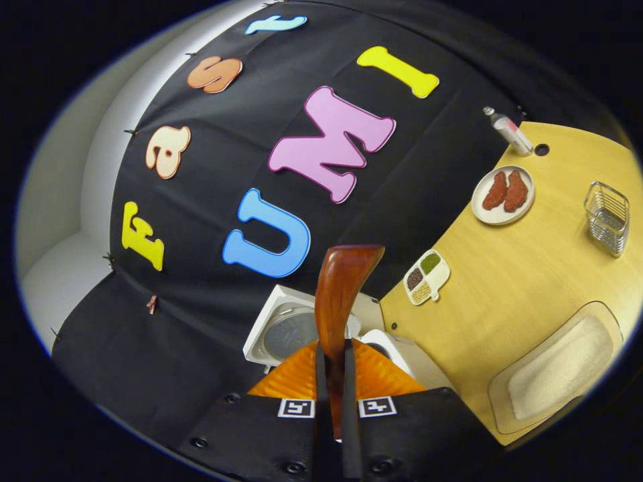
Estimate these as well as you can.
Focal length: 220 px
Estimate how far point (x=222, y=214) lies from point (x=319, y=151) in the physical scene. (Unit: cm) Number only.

42.0

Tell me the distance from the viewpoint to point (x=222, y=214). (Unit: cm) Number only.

71.9

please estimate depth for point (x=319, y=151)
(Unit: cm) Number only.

62.2

